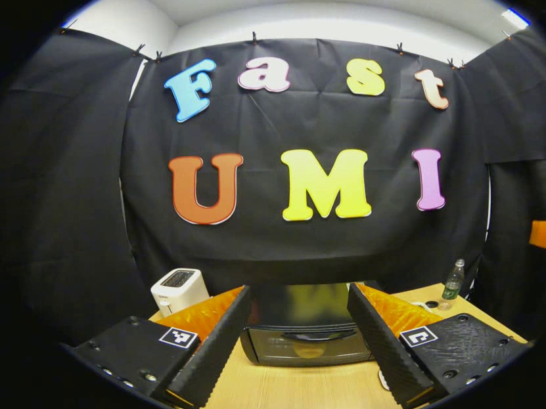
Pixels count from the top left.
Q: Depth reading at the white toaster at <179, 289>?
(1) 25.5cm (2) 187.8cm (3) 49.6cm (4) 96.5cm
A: 3
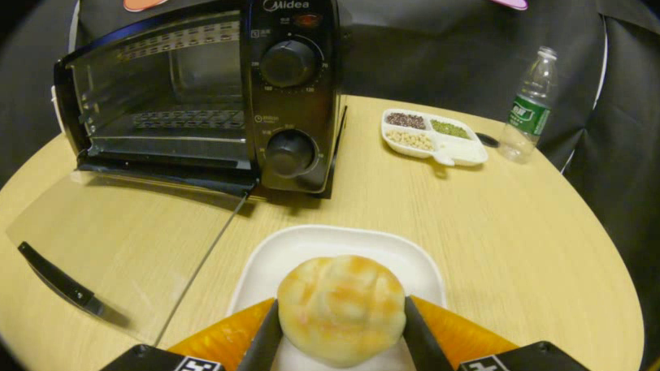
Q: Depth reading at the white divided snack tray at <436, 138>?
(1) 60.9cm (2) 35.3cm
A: 2
